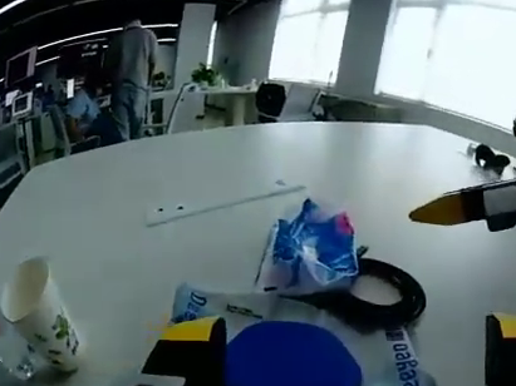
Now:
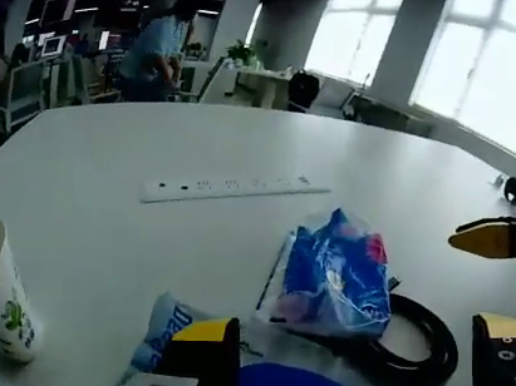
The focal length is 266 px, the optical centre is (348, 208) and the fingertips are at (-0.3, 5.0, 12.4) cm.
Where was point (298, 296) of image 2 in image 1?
[283, 269]
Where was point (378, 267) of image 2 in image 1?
[346, 237]
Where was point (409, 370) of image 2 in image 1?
[383, 313]
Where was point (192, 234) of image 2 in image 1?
[194, 242]
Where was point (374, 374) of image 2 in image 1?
[353, 319]
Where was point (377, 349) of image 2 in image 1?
[351, 299]
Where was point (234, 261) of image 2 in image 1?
[231, 254]
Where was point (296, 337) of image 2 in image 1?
[287, 299]
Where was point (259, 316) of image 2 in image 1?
[256, 289]
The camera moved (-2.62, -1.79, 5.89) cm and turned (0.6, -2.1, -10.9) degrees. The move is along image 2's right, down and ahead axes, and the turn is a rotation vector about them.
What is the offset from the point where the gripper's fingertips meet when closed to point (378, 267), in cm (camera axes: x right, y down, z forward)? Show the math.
Same point in image 1: (346, 237)
Lens distortion: small
With the camera's turn undone = (346, 237) rotated by (-0.6, 2.1, 10.9) degrees = (350, 240)
Shift in x = 350 - 378 = -28 px
Pixels from centre = 350 - 348 = 2 px
Depth = (focal length * move right - pixels from centre * move ahead) / shift = (266 * (-2.62) - 2 * 5.89) / (-28) = (-696.92 - 11.78) / (-28) = -708.7 / (-28) = 25.3 cm
Right of the camera ~ 2.9 cm
Down from the camera ~ 5.8 cm
Offset = (right, down, depth) - fingertips = (2.9, 5.8, 25.3) - (-0.3, 5.0, 12.4) = (3.2, 0.8, 12.9) cm
Between the fingers? no
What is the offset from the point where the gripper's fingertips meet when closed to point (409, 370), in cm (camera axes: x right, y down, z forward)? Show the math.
Same point in image 1: (383, 313)
Lens distortion: too large to triangulate
Depth ~ 16.9 cm
Right of the camera ~ 4.6 cm
Down from the camera ~ 12.2 cm
Offset = (right, down, depth) - fingertips = (4.6, 12.2, 16.9) - (-0.3, 5.0, 12.4) = (4.9, 7.2, 4.5) cm
Between the fingers? no
